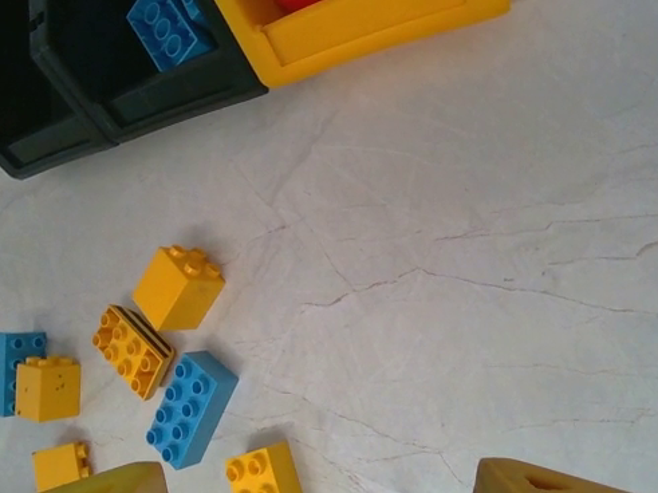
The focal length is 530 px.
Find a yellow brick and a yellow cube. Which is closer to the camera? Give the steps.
Yellow brick: at (180, 286), depth ~ 29.4 cm
Yellow cube: at (46, 382), depth ~ 37.1 cm
Depths: 29.4 < 37.1
Answer: yellow brick
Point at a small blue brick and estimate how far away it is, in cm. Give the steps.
Location: (199, 393)
Edges: (166, 461), (214, 358)
Apparent size = sqrt((214 - 166)**2 + (461 - 358)**2) = 114 px
Physical size ~ 6.7 cm
Distance from the camera = focal length * physical size / apparent size = 530 * 6.7 / 114 = 31.1 cm
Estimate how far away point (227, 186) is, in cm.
31.8
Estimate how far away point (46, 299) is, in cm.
42.1
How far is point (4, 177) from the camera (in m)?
0.46
